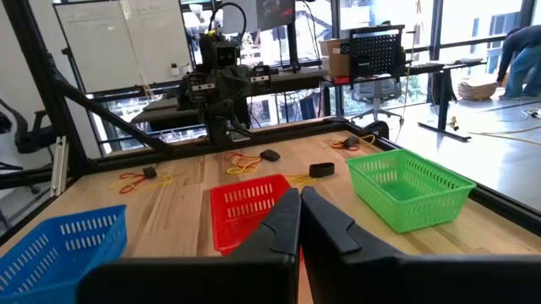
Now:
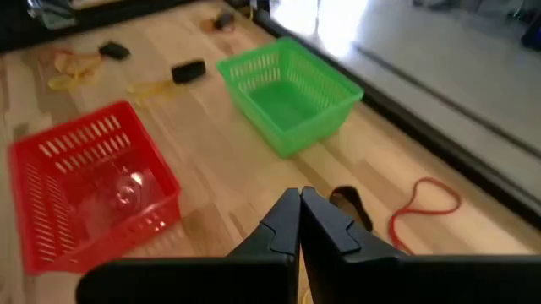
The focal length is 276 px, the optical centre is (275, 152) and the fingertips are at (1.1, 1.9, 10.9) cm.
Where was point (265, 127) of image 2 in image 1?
[383, 202]
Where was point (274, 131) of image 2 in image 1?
[388, 202]
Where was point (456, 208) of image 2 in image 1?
out of view
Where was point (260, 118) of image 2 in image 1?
[379, 194]
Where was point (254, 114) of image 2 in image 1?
[372, 192]
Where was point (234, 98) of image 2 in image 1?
[355, 189]
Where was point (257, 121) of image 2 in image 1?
[375, 200]
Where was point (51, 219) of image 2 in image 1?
[222, 234]
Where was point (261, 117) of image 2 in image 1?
[380, 193]
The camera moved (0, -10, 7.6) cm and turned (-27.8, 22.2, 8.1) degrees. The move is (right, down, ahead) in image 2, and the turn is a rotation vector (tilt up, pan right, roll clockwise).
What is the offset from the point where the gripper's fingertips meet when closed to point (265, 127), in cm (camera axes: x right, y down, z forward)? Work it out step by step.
In image 1: (383, 202)
Lens distortion: small
With the camera's turn undone = (383, 202) rotated by (27.8, -22.2, -8.1) degrees = (267, 57)
Shift in y = 57 - 127 = -70 px
Pixels from centre = 57 - 152 = -95 px
Depth = (focal length * move down - pixels from centre * move ahead) / shift = (276 * (-10) - (-95) * 7.6) / (-70) = (-2760 - (-722)) / (-70) = -2038 / (-70) = 29.1 cm
Right of the camera = (x - centre x) * depth / focal length = (265 - 275) * 29.1 / 276 = -1.1 cm
Down from the camera = (y - centre y) * depth / focal length = (127 - 152) * 29.1 / 276 = -2.6 cm
From the fingertips = (right, down, depth) - fingertips = (-1.1, -2.6, 29.1) - (1.1, 1.9, 10.9) = (-2.2, -4.5, 18.2) cm
Between the fingers? no
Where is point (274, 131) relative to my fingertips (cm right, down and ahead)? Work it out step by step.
In image 1: (388, 202)
Lens distortion: small
With the camera's turn undone = (388, 202) rotated by (27.8, -22.2, -8.1) degrees = (272, 56)
Shift in y = 56 - 131 = -75 px
Pixels from centre = 56 - 152 = -96 px
Depth = (focal length * move down - pixels from centre * move ahead) / shift = (276 * (-10) - (-96) * 7.6) / (-75) = (-2760 - (-729.6)) / (-75) = -2030.4 / (-75) = 27.1 cm
Right of the camera = (x - centre x) * depth / focal length = (274 - 275) * 27.1 / 276 = -0.1 cm
Down from the camera = (y - centre y) * depth / focal length = (131 - 152) * 27.1 / 276 = -2.1 cm
From the fingertips = (right, down, depth) - fingertips = (-0.1, -2.1, 27.1) - (1.1, 1.9, 10.9) = (-1.2, -4.0, 16.2) cm
Between the fingers? no
